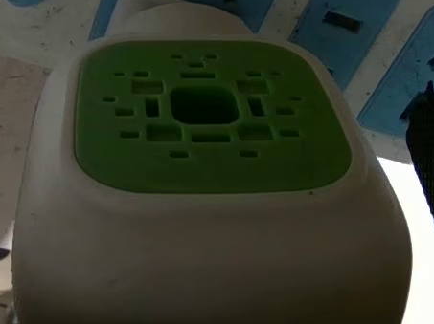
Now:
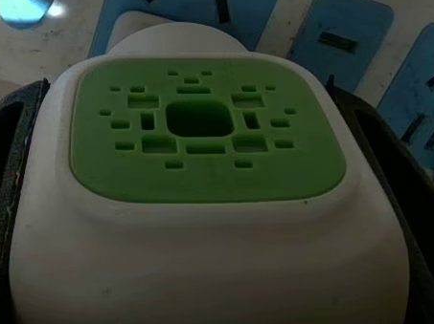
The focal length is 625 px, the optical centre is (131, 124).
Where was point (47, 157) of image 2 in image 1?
on the gripper
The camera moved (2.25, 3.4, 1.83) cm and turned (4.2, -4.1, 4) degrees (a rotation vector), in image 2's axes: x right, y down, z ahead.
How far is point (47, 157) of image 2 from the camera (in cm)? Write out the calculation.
Same point in image 1: it moves with the camera, so can't triangulate
Depth by eye ~ 8.2 cm
